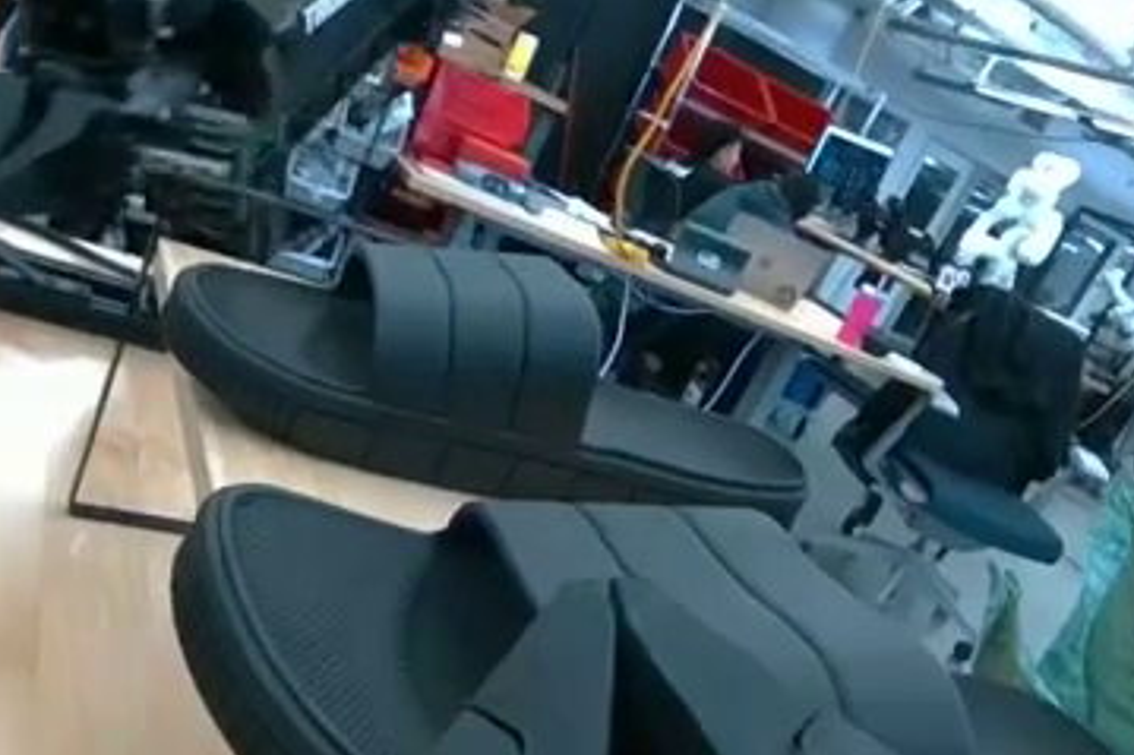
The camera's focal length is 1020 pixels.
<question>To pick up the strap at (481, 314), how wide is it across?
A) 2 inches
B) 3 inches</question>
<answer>B</answer>
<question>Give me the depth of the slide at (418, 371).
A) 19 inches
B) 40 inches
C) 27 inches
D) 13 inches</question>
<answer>D</answer>
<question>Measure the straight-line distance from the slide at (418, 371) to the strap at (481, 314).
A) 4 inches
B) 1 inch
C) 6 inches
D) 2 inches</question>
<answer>B</answer>
